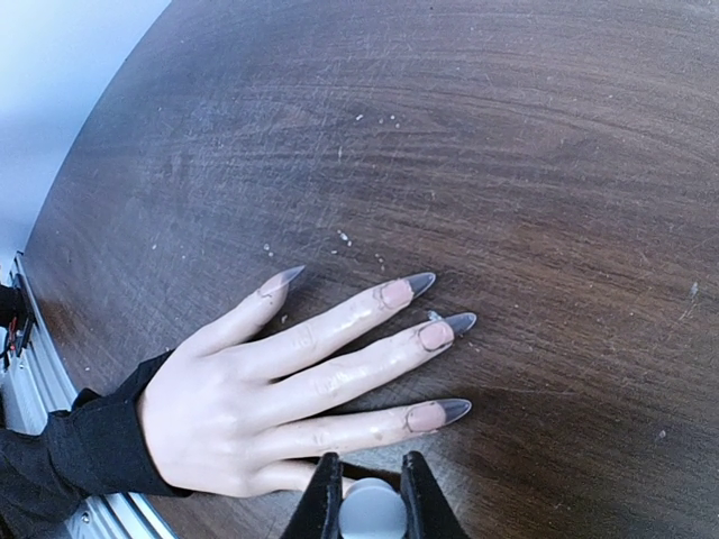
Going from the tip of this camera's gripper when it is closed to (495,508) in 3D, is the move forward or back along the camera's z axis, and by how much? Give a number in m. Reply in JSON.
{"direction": "forward", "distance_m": 0.024}

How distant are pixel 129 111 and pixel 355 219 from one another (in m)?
0.426

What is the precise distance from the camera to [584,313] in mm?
125

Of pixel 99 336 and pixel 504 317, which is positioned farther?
pixel 99 336

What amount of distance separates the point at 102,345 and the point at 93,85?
61.3 cm

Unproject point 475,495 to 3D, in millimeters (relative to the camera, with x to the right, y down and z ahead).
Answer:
(41, 85, 121)

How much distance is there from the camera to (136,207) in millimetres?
301

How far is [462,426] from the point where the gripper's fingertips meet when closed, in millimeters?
54

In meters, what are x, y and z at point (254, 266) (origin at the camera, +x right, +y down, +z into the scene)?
(-0.061, 0.000, 0.206)

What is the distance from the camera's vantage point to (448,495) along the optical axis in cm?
12.5

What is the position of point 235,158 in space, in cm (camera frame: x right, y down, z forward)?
(-9.1, -7.6, 24.9)

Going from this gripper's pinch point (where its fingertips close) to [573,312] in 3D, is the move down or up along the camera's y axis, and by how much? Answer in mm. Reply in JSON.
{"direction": "up", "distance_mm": 37}

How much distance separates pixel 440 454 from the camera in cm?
13.2

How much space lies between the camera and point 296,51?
0.267 meters

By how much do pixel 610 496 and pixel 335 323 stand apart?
12.4 centimetres

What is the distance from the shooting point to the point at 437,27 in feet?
0.683

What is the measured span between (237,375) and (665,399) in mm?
168

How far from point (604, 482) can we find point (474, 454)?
0.051 m

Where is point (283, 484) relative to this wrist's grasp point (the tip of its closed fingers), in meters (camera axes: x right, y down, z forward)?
(-0.036, 0.038, 0.050)

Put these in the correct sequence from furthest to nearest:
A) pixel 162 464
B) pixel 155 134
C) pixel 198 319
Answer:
pixel 155 134 > pixel 198 319 > pixel 162 464

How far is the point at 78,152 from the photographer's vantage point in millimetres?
489

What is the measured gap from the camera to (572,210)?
0.139 meters

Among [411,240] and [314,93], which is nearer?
[411,240]

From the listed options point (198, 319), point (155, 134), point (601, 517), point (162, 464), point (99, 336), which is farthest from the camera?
point (155, 134)

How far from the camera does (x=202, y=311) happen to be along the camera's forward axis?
0.214 m

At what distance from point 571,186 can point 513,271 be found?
1.77 inches

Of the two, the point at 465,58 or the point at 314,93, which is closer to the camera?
the point at 465,58
